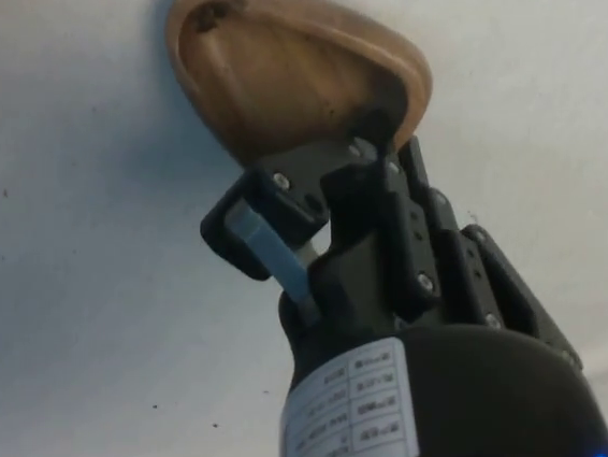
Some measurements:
### which is deeper pixel (183, 122) or pixel (503, 183)
pixel (503, 183)

### distance camera pixel (19, 85)
[centimetres] Just the number.
24.3

### Check if pixel (500, 194) is closer to camera than pixel (189, 94). Yes or no?
No

